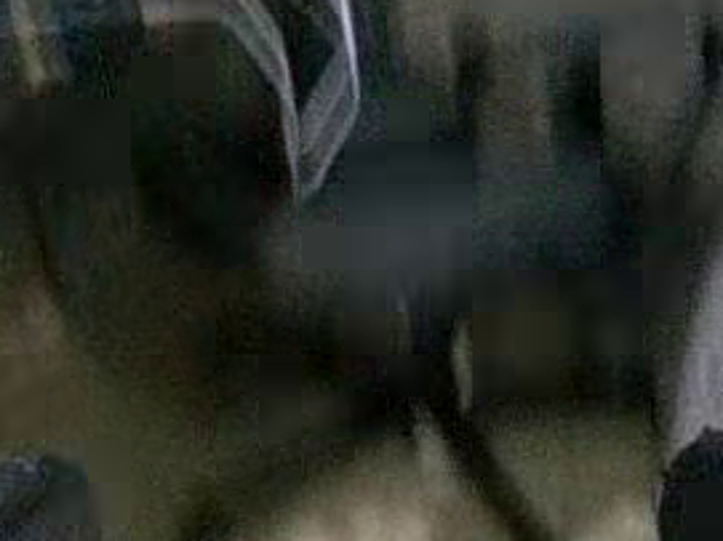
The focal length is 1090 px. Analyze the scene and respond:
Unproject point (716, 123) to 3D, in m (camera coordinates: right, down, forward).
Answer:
(0.298, -0.121, 0.949)

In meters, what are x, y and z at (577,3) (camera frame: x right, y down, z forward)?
(0.189, -0.233, 1.001)

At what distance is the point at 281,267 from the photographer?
918 mm

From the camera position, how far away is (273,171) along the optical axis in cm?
92.9

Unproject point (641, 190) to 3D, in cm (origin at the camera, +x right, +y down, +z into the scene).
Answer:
(25.2, -7.0, 101.0)

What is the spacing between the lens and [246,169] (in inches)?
36.78

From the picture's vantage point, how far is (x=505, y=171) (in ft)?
3.07

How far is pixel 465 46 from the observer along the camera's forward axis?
3.567 ft

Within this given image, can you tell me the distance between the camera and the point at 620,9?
0.97 meters

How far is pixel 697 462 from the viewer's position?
9.8 cm

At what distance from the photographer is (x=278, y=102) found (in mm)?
737

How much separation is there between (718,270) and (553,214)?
0.510 ft

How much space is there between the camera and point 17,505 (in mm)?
78
